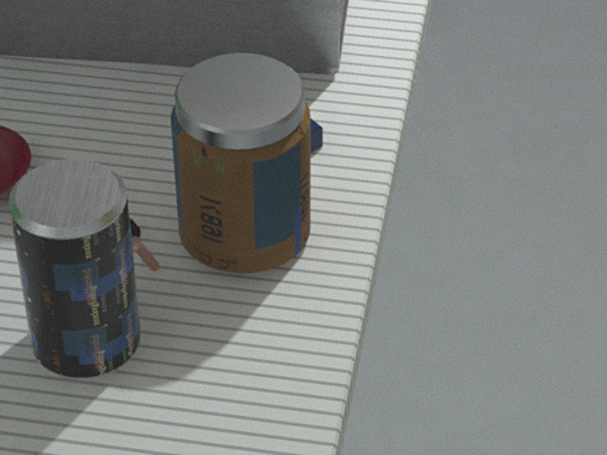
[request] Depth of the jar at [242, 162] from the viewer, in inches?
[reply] 40.3 in
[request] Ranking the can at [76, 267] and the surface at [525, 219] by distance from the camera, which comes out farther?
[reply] the surface at [525, 219]
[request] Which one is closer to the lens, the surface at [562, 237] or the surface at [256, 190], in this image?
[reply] the surface at [256, 190]
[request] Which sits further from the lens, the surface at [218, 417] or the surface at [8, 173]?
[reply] the surface at [8, 173]
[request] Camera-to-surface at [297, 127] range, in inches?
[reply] 40.9 in
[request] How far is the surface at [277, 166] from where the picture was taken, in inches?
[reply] 40.7 in
